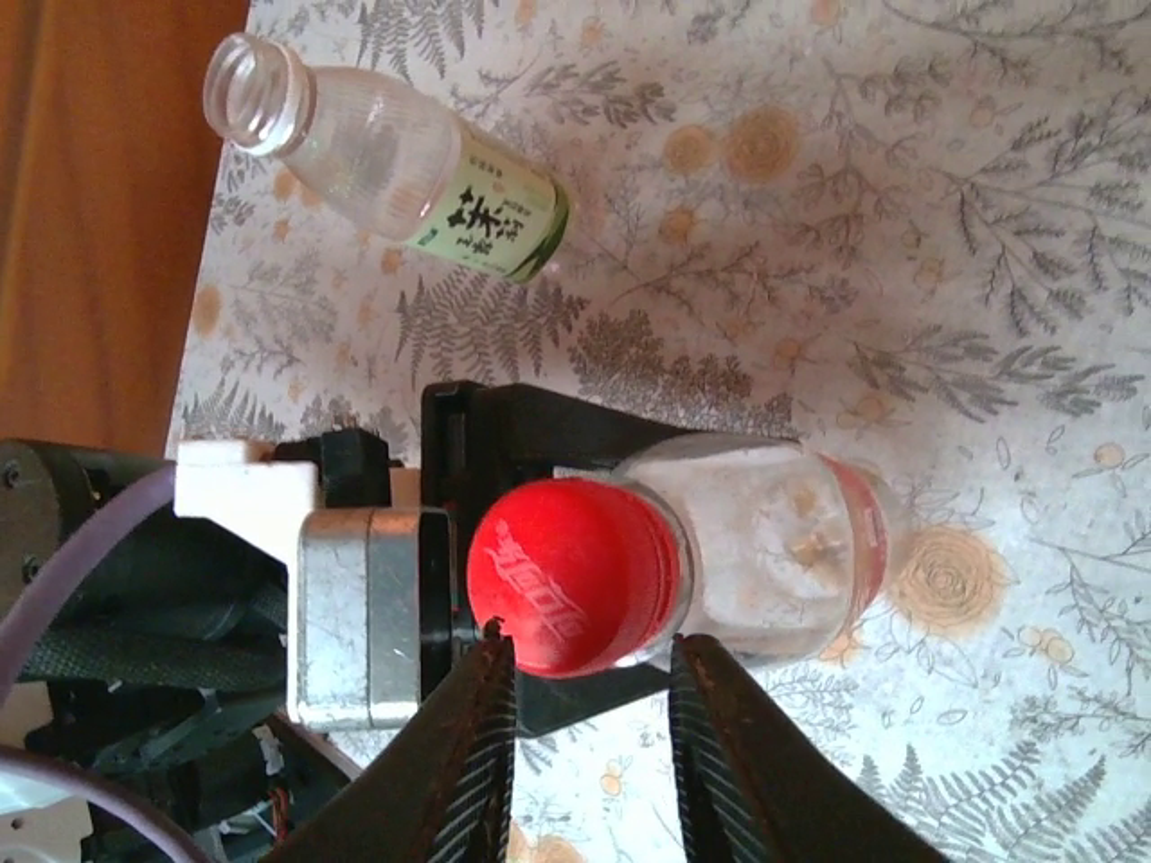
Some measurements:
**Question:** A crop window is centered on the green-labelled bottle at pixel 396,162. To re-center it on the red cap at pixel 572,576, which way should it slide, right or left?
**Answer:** right

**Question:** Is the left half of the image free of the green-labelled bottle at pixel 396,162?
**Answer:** no

